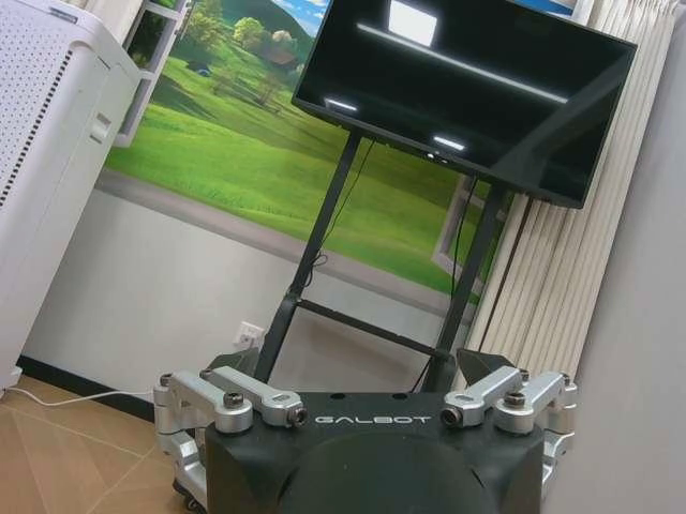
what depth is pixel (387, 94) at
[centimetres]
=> ~126.8 centimetres
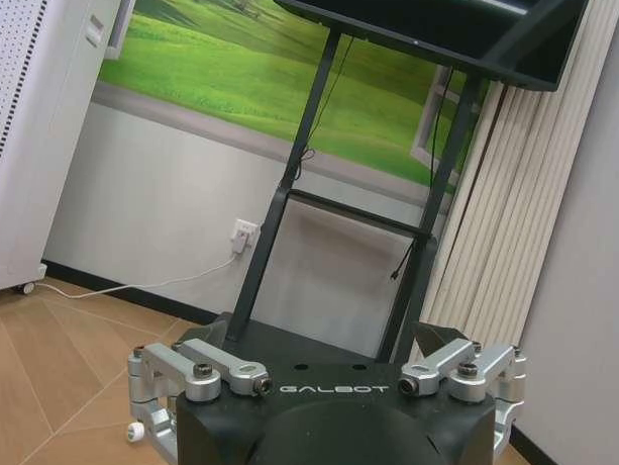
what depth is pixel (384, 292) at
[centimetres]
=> ~151.8 centimetres
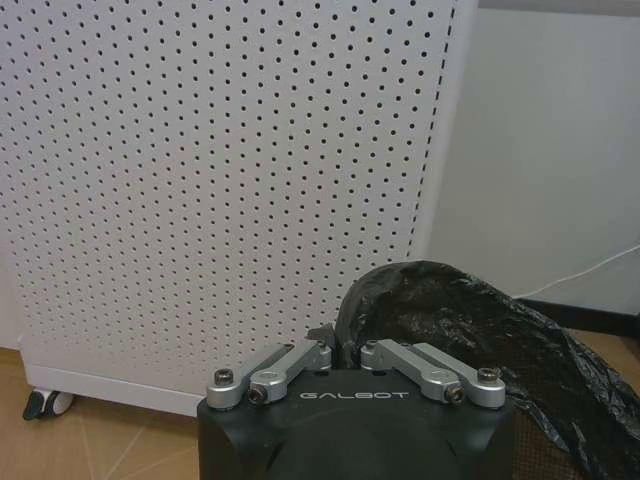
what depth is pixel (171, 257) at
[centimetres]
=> ~46.3 centimetres
